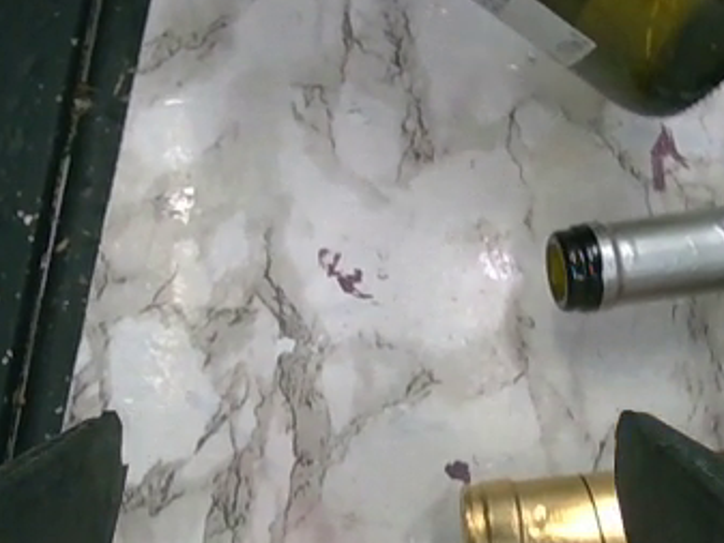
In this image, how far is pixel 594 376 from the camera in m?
0.303

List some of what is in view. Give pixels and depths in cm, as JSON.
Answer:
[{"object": "glossy veined marble tabletop", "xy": [267, 389], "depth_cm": 30.0}]

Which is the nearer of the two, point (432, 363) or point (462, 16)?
point (432, 363)

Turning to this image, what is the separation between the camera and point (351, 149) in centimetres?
32.7

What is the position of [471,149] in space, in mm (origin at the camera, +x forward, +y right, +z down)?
(328, 43, -47)

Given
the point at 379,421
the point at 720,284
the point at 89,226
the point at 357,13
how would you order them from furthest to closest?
the point at 357,13 → the point at 89,226 → the point at 379,421 → the point at 720,284

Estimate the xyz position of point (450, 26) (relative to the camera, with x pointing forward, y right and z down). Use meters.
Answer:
(0.343, 0.036, -0.098)

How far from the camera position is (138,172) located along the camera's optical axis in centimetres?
32.3

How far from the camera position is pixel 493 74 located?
1.108 ft

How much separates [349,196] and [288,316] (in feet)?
0.169

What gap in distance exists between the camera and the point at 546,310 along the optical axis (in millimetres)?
310

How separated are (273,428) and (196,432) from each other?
2.7 centimetres

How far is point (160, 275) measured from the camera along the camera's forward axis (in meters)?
0.311

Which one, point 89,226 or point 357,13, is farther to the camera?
point 357,13

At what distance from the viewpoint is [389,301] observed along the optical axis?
0.310 metres

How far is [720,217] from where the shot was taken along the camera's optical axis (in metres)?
0.264

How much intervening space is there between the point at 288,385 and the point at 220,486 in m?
0.042

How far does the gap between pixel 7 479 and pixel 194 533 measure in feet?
0.596
